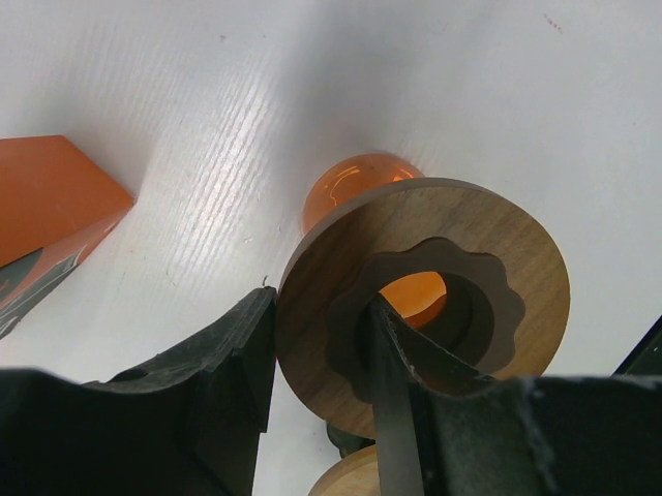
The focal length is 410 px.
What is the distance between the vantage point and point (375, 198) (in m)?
0.12

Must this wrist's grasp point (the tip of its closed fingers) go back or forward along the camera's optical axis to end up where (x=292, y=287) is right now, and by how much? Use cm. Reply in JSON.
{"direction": "back", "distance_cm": 2.5}

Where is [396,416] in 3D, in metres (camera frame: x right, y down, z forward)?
(0.013, 0.034, 0.083)

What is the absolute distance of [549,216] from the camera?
0.923 ft

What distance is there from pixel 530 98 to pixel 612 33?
0.06 m

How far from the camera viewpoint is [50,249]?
16.7cm

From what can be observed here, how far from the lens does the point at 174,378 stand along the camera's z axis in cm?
6.7

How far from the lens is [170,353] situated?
0.284 ft

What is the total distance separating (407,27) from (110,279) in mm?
243

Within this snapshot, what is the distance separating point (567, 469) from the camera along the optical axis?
0.097ft

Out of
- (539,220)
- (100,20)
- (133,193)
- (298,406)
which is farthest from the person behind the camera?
(298,406)

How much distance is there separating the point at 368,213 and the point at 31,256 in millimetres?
136

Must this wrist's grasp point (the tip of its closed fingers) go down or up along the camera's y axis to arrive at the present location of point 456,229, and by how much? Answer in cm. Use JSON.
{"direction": "up", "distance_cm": 2.3}

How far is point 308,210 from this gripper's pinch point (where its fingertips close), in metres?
0.11

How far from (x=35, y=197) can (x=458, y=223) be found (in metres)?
0.18

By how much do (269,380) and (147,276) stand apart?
16.9cm

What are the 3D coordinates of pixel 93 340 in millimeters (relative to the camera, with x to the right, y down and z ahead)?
(-169, 62, 280)

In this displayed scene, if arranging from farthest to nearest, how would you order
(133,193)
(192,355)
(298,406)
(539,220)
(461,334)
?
(298,406)
(539,220)
(133,193)
(461,334)
(192,355)

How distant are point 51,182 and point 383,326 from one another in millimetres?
178

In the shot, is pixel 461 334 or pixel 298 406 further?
pixel 298 406

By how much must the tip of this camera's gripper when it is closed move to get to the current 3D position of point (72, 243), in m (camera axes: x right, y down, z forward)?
(-0.121, -0.020, 0.043)

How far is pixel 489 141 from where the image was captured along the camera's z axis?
0.26m

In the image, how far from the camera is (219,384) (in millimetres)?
80

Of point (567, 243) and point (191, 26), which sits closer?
point (191, 26)

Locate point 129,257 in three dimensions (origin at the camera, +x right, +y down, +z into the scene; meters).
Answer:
(-0.134, 0.004, 0.262)

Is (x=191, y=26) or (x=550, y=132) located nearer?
(x=191, y=26)

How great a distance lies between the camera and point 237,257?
0.27 m
